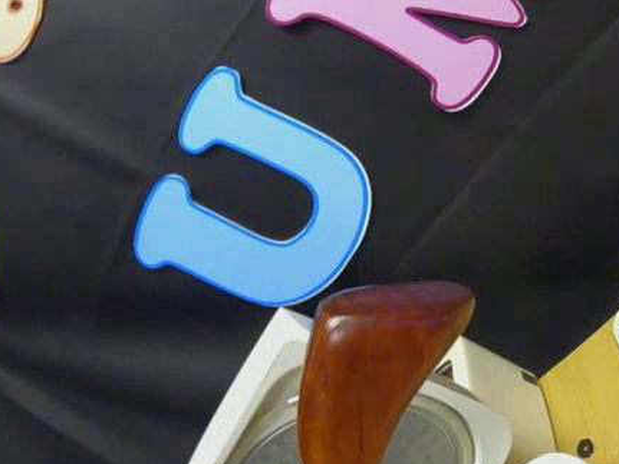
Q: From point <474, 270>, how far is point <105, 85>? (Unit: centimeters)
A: 61.9 cm
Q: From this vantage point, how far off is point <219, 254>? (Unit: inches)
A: 25.9 in
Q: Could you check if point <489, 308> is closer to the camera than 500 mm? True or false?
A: false
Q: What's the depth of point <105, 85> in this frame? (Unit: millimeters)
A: 605 mm
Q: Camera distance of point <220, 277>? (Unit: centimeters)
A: 67.0 cm
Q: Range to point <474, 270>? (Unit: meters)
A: 0.618 m
